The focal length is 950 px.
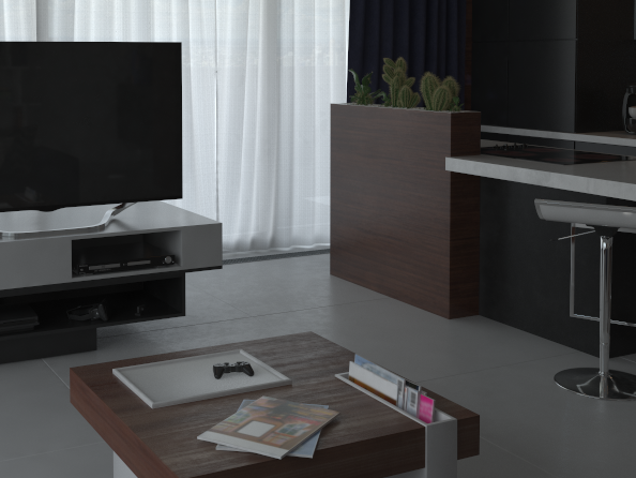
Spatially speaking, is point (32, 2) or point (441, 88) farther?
point (32, 2)

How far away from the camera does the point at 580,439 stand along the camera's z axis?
3.23 metres

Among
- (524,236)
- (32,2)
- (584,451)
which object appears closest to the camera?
(584,451)

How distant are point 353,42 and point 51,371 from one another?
3.20 meters

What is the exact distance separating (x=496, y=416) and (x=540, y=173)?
1.05 metres

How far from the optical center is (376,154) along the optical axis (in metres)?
4.93

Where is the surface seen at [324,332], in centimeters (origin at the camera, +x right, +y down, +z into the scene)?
(3, 41, 432)

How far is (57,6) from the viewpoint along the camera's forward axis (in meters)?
5.11

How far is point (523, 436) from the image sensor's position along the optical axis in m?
3.24

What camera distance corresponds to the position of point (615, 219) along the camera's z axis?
3.39m

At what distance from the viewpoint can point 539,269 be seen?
169 inches

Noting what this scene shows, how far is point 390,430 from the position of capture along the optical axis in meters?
2.34

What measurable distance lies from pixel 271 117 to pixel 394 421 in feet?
12.1

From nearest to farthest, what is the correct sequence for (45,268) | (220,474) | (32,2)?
(220,474) → (45,268) → (32,2)

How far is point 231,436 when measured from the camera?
2236mm

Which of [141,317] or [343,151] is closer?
[141,317]

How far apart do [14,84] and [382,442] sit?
7.46 ft

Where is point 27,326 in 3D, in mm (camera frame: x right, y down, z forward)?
(-1156, 349, 3756)

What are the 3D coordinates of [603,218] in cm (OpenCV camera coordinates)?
(98, -8, 341)

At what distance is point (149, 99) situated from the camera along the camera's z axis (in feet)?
13.3

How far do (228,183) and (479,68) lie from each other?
1937 millimetres

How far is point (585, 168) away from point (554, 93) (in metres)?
2.03

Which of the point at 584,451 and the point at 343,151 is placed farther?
the point at 343,151
